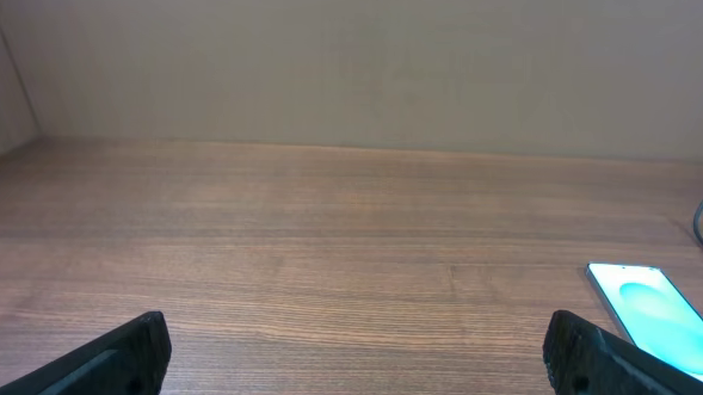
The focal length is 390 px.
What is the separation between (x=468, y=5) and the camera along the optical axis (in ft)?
1.716

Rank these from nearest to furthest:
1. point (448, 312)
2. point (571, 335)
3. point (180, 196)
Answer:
point (571, 335)
point (448, 312)
point (180, 196)

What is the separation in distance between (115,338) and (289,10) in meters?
0.551

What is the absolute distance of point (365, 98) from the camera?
1.965ft

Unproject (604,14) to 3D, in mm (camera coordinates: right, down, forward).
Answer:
(348, -251, 516)

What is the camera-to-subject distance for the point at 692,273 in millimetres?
375

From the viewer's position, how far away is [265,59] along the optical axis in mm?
579

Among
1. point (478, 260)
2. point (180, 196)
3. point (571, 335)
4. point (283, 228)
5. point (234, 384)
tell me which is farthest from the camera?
point (180, 196)

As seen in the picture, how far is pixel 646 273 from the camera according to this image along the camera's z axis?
0.360m

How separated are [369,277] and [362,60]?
1.133 feet

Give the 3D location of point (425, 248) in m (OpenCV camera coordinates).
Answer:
(0.078, 0.054, 0.405)

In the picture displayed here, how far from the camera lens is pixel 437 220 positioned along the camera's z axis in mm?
453

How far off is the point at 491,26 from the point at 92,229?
1.850 feet

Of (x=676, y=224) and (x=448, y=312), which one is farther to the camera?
(x=676, y=224)

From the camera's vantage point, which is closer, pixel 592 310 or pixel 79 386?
pixel 79 386

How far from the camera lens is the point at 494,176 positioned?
0.555 metres

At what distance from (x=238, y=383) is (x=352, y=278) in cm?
13.4

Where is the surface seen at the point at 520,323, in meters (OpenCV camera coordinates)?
(0.142, 0.106, 0.319)

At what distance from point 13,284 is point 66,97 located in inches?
15.72

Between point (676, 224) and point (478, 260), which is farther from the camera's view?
point (676, 224)

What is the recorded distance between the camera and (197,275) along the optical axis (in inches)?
14.45

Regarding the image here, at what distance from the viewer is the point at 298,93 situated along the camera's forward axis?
0.603 m

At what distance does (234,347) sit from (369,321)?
0.353 feet
